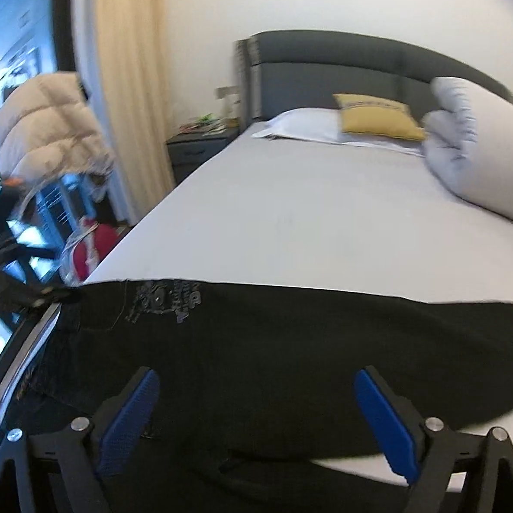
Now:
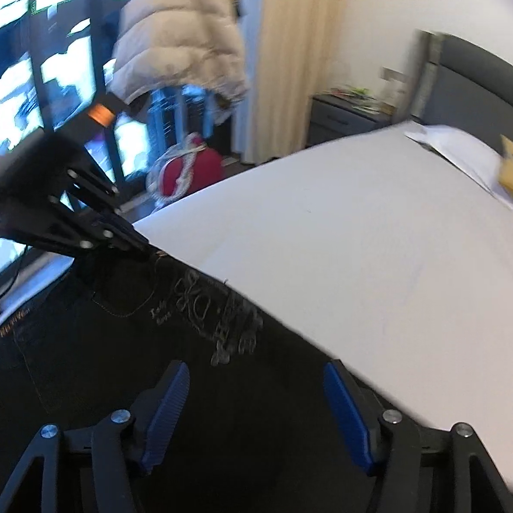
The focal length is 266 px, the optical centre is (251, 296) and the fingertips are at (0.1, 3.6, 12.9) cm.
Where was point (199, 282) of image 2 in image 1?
[155, 283]
